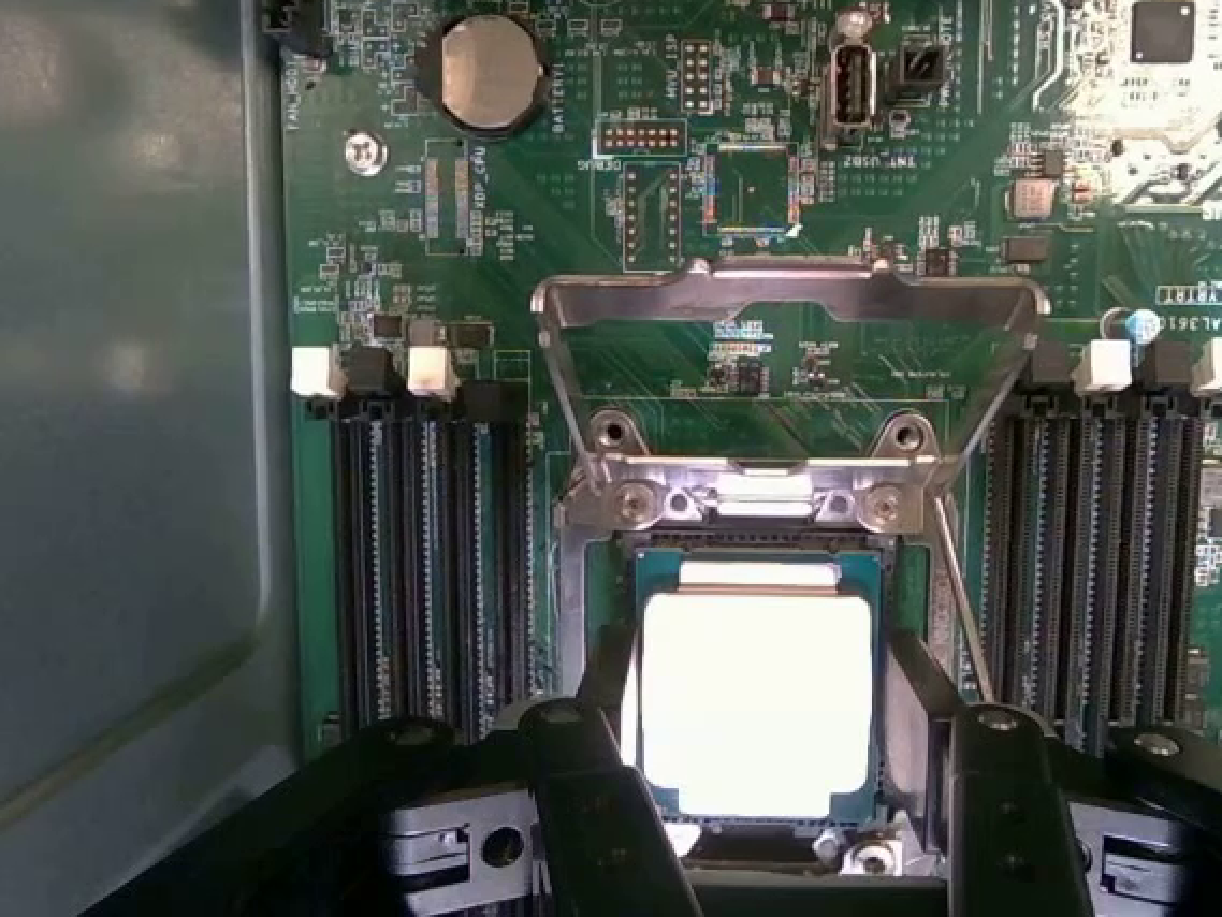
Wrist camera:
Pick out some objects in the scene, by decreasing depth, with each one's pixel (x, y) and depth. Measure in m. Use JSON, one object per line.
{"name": "black memory slot", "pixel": [514, 589], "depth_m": 0.162}
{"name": "black memory slot", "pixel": [344, 475], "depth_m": 0.158}
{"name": "silver screw", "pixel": [366, 155], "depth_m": 0.157}
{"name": "black memory slot", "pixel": [1077, 608], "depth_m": 0.157}
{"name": "black memory slot", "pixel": [404, 432], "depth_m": 0.157}
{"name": "black memory slot", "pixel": [1001, 475], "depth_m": 0.156}
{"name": "black memory slot", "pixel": [1053, 518], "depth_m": 0.155}
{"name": "black memory slot", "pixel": [1135, 542], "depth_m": 0.155}
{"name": "silver screw", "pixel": [634, 501], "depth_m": 0.155}
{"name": "silver screw", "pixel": [883, 505], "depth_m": 0.154}
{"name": "black memory slot", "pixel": [1111, 479], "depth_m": 0.154}
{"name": "black memory slot", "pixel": [1167, 514], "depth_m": 0.153}
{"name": "black memory slot", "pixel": [1193, 445], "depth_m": 0.152}
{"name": "black square chip", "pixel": [1162, 31], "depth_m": 0.150}
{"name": "silver screw", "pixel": [851, 24], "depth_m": 0.141}
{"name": "silver screw", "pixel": [1154, 744], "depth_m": 0.100}

